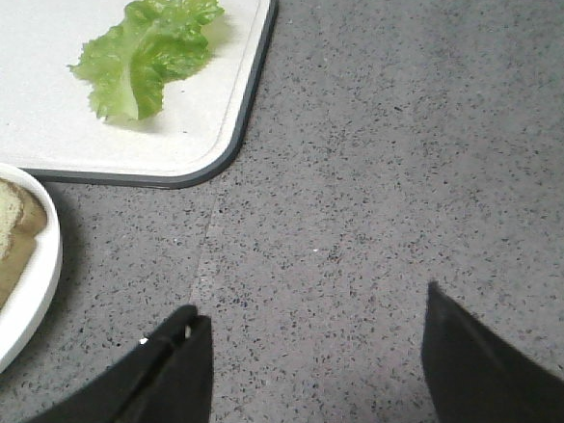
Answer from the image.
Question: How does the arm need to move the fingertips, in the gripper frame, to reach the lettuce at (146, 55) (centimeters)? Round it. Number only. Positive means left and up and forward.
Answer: 13, 5, 31

